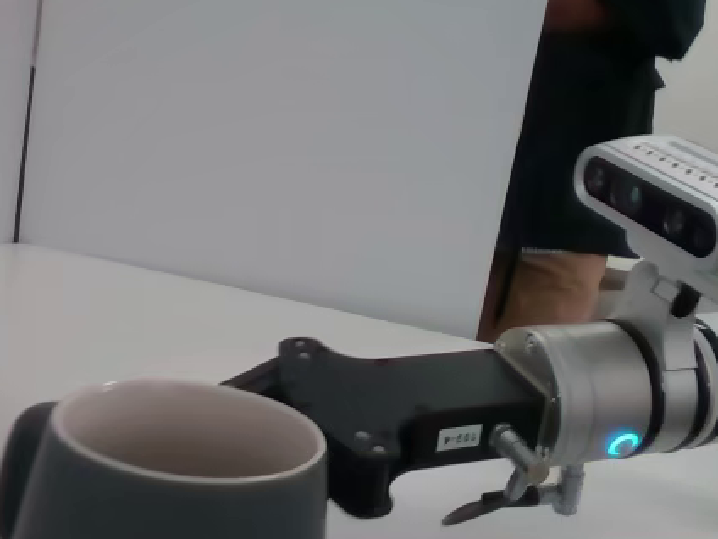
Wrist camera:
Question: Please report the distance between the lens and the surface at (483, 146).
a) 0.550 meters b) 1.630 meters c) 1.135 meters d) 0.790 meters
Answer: d

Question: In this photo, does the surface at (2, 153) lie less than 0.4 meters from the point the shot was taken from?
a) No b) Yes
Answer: a

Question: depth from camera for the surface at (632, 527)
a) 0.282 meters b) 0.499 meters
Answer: b

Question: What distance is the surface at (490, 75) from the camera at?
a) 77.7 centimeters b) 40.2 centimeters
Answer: a

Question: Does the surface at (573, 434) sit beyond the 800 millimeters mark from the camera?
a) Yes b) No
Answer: b

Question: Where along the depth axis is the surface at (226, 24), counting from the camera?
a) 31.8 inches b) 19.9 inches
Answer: a

